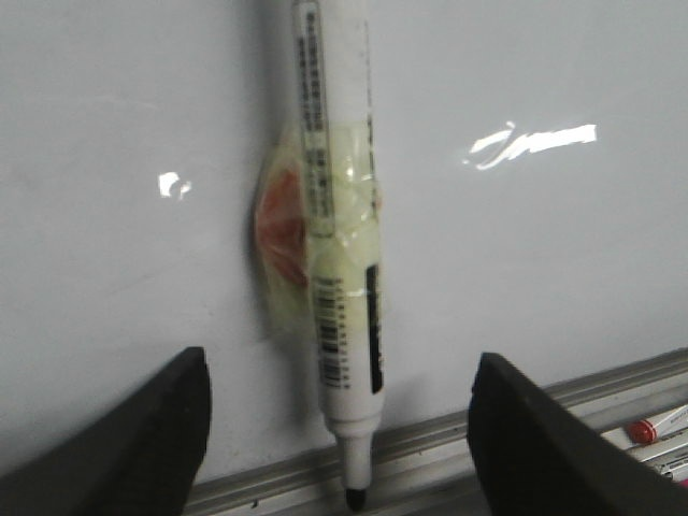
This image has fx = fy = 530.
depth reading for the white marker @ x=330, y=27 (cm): 9.9
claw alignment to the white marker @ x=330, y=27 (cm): 0.2 to the left, 7.3 up
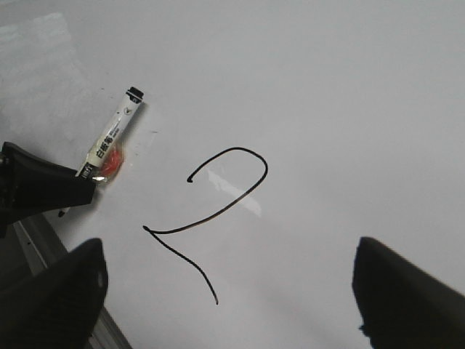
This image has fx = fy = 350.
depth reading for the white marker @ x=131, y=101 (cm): 32.2
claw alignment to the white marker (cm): 9.1 to the left, 1.3 up
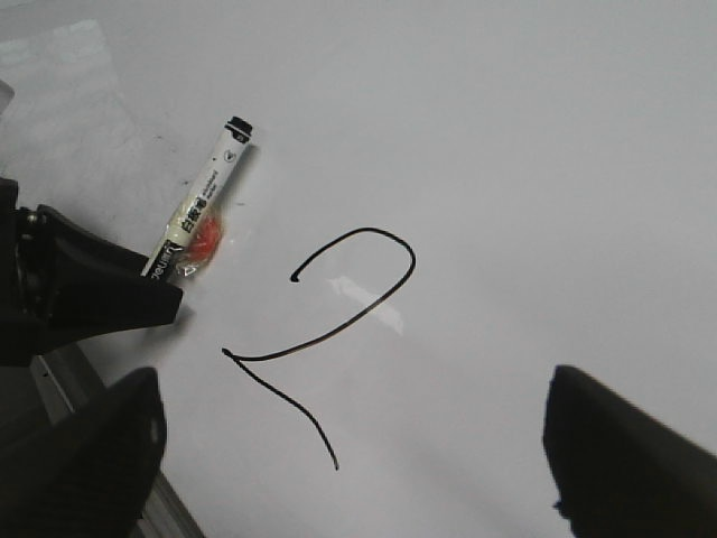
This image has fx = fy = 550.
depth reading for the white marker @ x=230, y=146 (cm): 31.7
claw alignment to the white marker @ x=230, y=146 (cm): 7.4 to the left, 2.0 up
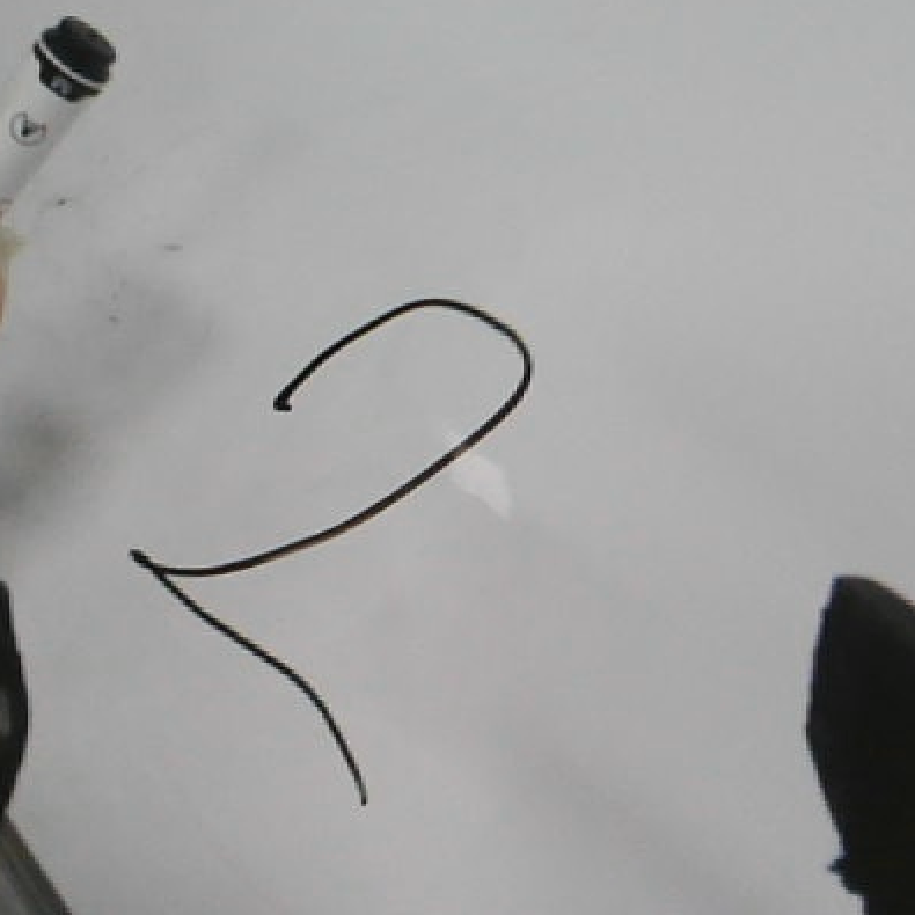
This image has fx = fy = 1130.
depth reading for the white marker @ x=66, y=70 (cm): 22.2
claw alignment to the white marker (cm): 7.0 to the left, 4.5 up
